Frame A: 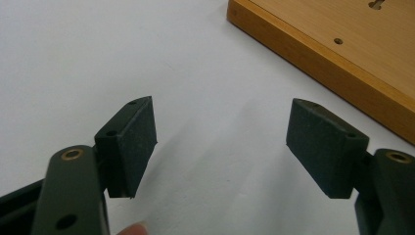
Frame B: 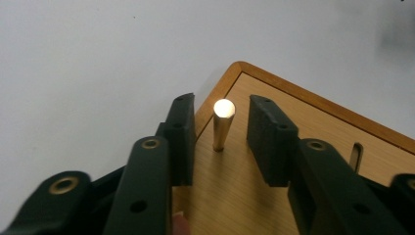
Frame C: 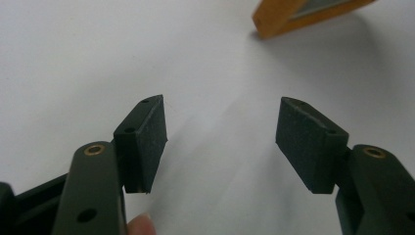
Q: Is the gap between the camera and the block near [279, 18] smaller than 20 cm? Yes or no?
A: yes
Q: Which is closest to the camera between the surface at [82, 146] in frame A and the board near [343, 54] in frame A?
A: the surface at [82, 146] in frame A
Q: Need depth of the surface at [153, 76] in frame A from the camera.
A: approx. 14.9 cm
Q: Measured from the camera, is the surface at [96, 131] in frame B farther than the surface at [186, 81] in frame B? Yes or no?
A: no
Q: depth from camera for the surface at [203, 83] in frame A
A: approx. 14.8 cm
